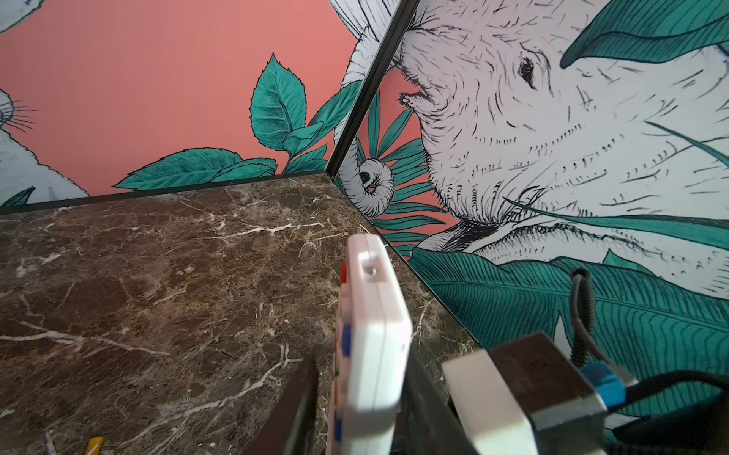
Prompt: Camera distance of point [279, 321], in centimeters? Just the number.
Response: 43.1

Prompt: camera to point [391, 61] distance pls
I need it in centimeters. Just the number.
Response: 68.7

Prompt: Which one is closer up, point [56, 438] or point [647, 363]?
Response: point [56, 438]

